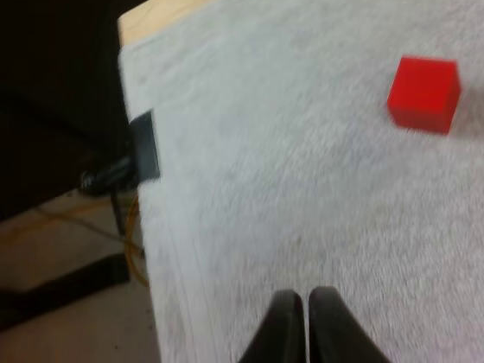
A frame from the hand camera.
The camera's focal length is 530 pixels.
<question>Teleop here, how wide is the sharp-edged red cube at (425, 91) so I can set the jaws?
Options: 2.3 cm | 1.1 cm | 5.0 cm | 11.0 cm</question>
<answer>5.0 cm</answer>
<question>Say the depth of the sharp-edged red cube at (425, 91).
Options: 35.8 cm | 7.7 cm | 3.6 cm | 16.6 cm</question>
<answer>35.8 cm</answer>
